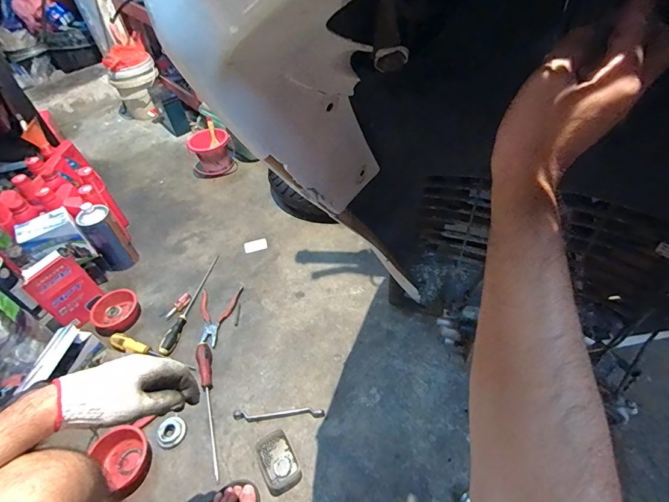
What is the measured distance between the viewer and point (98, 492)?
0.376 metres

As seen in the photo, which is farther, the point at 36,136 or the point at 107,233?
the point at 36,136

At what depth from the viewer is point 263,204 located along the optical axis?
137.0cm

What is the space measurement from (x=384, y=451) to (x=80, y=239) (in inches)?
38.35

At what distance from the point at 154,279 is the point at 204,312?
0.257 m

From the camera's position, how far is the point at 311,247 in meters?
1.188

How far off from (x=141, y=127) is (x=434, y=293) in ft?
5.956

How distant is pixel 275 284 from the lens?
1091mm

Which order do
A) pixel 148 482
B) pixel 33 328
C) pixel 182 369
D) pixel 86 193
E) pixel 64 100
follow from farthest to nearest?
pixel 64 100 > pixel 86 193 > pixel 33 328 > pixel 148 482 > pixel 182 369

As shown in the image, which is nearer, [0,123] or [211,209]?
[211,209]

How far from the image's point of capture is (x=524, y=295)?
24.8 cm

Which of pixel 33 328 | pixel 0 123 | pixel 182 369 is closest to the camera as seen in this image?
pixel 182 369

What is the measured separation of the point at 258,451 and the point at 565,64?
0.822 meters

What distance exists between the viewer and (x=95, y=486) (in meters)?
0.372

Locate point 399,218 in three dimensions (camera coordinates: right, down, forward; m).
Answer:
(0.105, -0.052, 0.598)

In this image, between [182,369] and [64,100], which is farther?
[64,100]

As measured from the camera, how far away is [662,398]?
0.811 m

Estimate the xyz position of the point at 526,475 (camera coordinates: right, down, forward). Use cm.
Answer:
(11.1, 13.0, 21.7)

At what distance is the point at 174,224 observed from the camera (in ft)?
4.342

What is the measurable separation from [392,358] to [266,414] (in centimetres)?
31.9

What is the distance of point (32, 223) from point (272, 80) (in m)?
1.076

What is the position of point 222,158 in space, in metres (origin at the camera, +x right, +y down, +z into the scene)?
(-0.440, -0.366, 1.468)

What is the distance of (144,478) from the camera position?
0.774 meters
